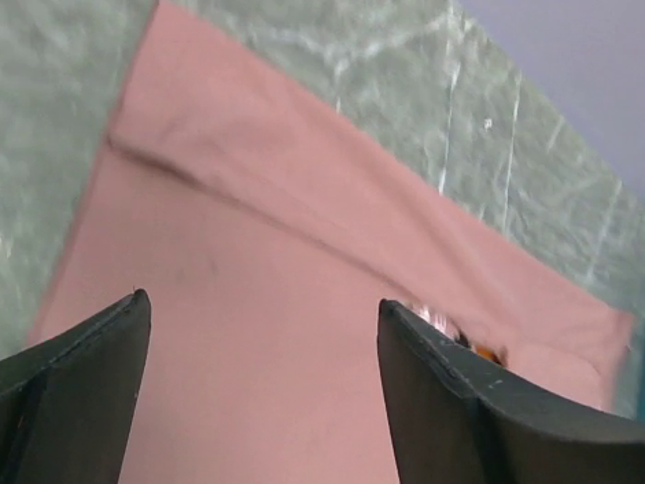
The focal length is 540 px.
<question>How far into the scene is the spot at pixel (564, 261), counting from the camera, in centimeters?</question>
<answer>62.0</answer>
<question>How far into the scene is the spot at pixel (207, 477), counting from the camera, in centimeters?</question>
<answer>33.1</answer>
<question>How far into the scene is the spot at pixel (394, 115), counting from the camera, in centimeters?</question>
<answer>46.2</answer>
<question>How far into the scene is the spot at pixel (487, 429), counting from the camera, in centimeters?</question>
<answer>7.2</answer>
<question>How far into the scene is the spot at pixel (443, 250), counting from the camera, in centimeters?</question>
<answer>48.6</answer>
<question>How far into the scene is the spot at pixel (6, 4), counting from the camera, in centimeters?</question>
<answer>27.7</answer>
